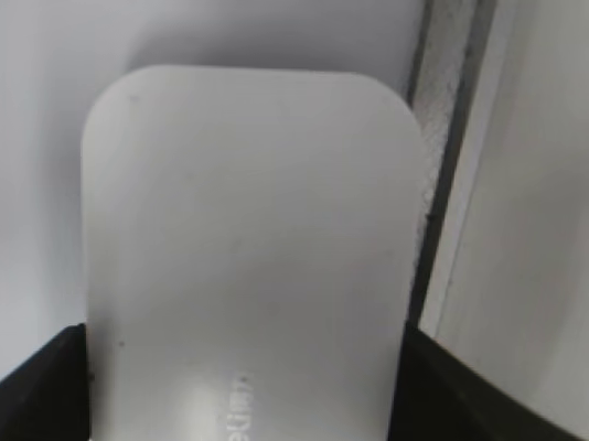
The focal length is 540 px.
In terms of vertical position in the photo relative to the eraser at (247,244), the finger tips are further down.
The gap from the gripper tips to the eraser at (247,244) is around 1.4 in.
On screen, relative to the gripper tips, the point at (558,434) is lower.
